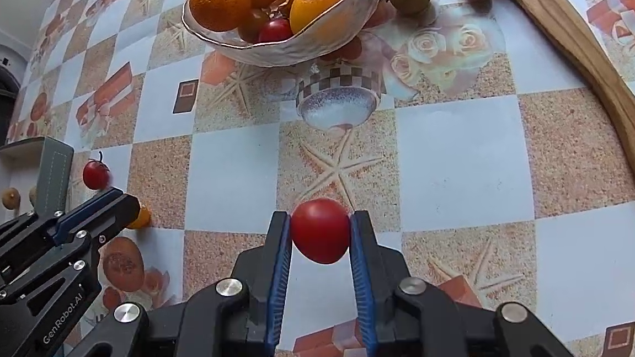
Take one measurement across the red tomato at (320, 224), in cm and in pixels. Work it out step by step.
Real size ≈ 2.3 cm
Edges: (320, 197), (320, 264)
Apparent size = 264 - 197 = 67 px
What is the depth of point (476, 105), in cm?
15.9
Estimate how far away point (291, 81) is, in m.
0.203
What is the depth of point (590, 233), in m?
0.119
